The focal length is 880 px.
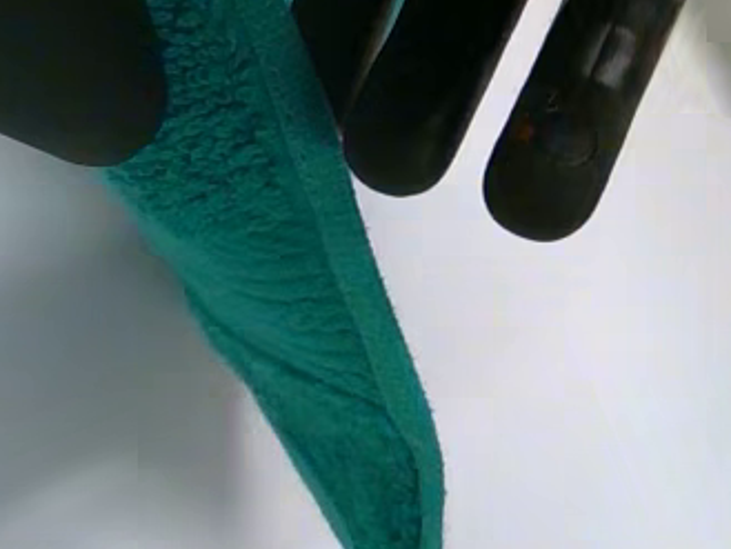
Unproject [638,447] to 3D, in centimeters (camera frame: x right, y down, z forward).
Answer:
(13.0, 8.2, 44.2)

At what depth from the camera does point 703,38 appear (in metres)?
0.659

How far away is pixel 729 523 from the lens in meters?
0.466

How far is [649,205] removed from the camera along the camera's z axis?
0.530 metres

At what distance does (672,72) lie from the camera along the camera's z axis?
2.004 feet

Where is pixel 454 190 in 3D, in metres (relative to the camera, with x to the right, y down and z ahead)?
(0.041, -0.041, 0.421)

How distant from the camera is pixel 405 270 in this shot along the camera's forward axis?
0.386 m

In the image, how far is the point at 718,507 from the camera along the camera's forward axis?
465 millimetres

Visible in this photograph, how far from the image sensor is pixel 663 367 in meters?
0.480

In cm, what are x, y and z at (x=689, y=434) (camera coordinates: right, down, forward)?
(16.4, 8.1, 47.3)

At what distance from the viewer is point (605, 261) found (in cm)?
48.2

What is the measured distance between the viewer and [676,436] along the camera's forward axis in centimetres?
46.4
